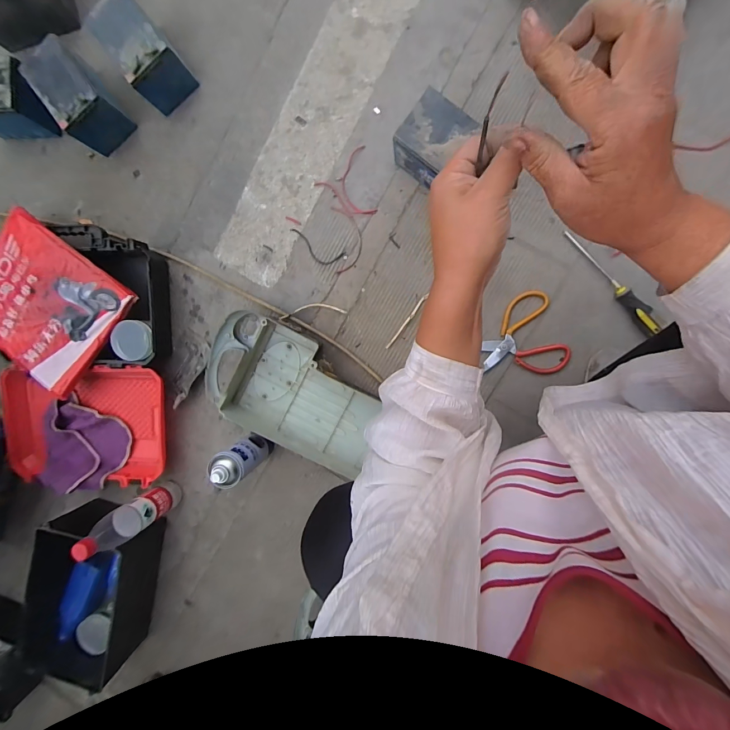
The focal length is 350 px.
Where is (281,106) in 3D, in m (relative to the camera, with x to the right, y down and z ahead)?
(-0.168, -0.521, 0.703)

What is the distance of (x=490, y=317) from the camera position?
0.690 m

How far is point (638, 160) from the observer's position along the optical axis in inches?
8.05

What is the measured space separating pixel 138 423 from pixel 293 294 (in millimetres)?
460

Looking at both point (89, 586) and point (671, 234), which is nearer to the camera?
point (671, 234)

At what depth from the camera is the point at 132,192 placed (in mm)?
763

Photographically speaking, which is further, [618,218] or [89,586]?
[89,586]

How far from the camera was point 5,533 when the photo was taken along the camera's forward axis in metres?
0.848

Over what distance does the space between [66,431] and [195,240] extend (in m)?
0.488

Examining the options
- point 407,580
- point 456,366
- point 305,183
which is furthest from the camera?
point 305,183

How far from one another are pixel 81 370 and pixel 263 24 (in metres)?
0.793

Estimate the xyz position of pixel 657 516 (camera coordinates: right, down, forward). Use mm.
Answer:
(170, 88, 203)

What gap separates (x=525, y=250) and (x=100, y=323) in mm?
853

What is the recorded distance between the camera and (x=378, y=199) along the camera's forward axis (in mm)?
699

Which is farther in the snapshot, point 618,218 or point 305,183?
point 305,183

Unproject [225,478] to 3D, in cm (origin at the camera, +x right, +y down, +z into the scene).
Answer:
(-24.0, 19.4, 60.0)

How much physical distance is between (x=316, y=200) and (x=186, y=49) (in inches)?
16.24

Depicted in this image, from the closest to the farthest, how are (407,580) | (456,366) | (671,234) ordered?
(407,580) → (671,234) → (456,366)

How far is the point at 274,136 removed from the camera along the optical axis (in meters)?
0.710

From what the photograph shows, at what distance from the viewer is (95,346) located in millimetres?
697

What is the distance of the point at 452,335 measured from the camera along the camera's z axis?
30.0 cm

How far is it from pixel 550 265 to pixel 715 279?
47.1 cm

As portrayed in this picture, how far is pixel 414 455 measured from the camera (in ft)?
1.077
